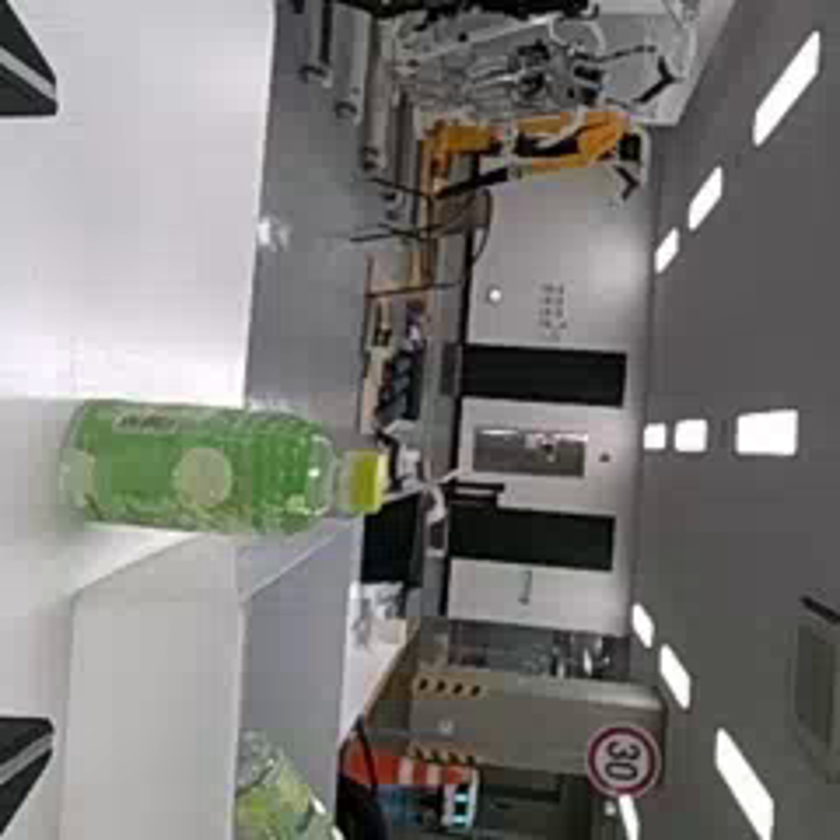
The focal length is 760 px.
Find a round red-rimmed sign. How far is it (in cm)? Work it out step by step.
Pixel: (621, 747)
Edge pixels: (589, 761), (659, 761)
Apparent size = 659 - 589 = 70 px
Real size: about 44.0 cm
Depth = focal length * real size / apparent size = 760 * 44.0 / 70 = 477.7 cm
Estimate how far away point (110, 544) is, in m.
0.42
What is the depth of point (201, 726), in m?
0.37
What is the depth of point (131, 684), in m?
0.38
